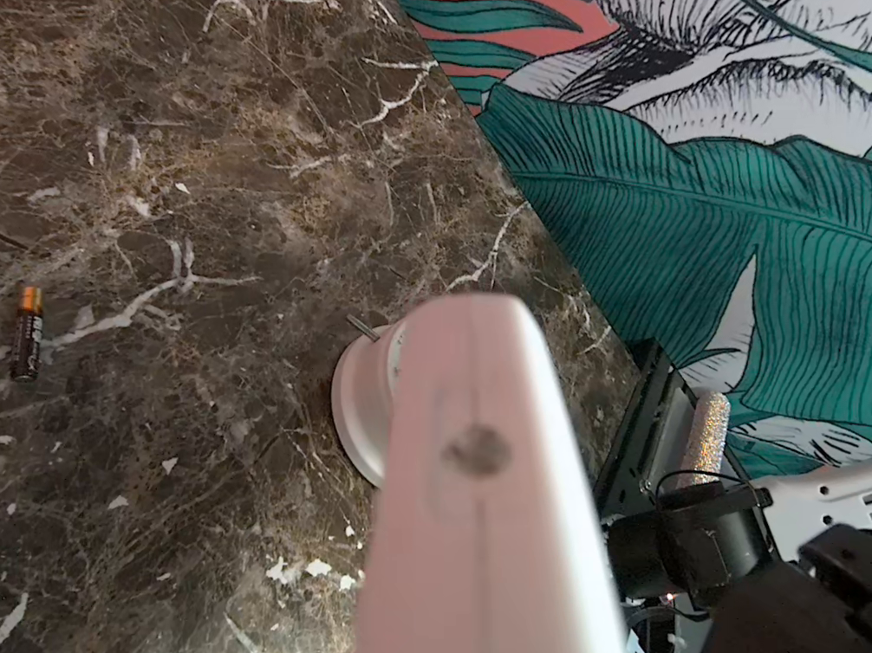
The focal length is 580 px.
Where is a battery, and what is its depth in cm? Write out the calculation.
Pixel: (28, 324)
Edges: (23, 380), (35, 287)
Apparent size = sqrt((35 - 23)^2 + (380 - 287)^2) = 94 px
True size ≈ 4.3 cm
Depth = focal length * true size / apparent size = 580 * 4.3 / 94 = 26.5 cm
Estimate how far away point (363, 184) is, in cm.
48.9
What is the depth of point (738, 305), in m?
0.688
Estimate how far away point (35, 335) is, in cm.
27.9
